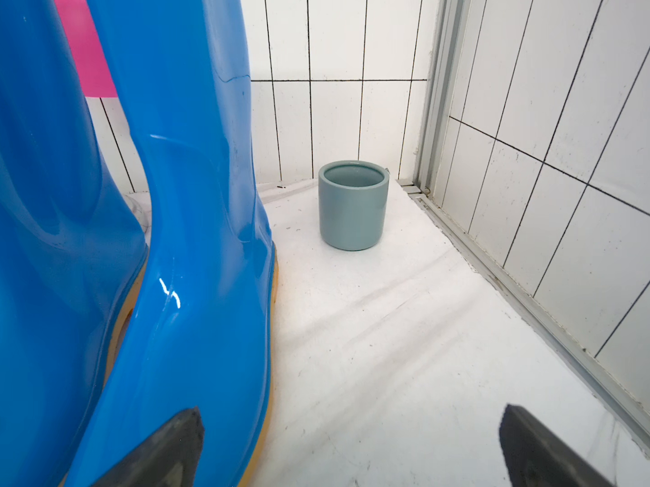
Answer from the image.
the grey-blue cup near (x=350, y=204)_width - 71mm.
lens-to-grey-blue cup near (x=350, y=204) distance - 308mm.
